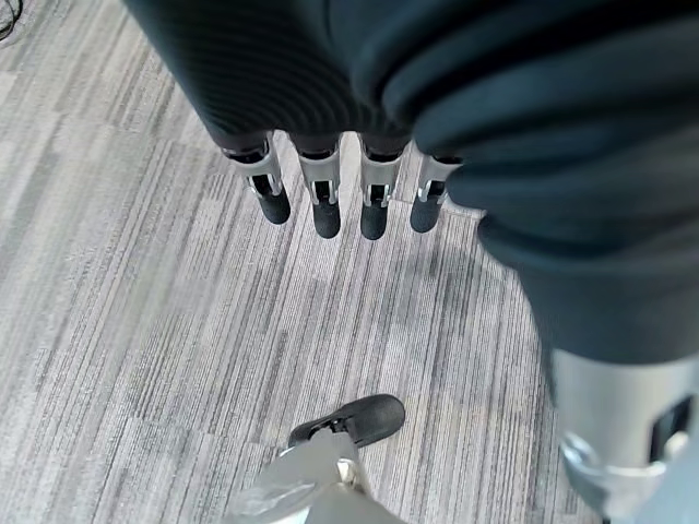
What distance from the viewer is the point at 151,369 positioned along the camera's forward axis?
51.0 centimetres

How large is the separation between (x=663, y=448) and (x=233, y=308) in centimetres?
53.7

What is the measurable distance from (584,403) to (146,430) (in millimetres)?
574

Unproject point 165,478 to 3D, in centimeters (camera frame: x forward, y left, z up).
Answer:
(47.5, 26.5, -27.4)

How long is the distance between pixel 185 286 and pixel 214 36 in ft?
1.80

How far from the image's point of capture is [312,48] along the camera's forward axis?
55 mm

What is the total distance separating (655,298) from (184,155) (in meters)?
0.67

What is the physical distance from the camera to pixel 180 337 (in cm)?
52.3

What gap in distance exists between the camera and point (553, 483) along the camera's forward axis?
54.0cm

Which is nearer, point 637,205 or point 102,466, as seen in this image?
point 637,205

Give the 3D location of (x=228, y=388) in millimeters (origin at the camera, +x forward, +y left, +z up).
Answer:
(514, 193, -161)

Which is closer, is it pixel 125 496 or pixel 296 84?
pixel 296 84

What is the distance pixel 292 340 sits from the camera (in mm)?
539

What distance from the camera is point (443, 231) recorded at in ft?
1.99

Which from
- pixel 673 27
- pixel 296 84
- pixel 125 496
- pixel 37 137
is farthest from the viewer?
pixel 37 137

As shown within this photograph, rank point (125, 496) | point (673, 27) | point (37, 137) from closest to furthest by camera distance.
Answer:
1. point (673, 27)
2. point (125, 496)
3. point (37, 137)

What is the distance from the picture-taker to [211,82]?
0.208 feet

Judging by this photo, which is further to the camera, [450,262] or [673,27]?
[450,262]

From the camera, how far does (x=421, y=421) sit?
534 millimetres

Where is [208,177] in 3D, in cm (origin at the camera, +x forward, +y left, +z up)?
(58.4, 25.4, 17.7)

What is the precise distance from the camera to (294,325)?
21.42 inches

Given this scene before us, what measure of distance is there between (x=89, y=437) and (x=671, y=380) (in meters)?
0.63

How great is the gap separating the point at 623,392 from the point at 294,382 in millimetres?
502
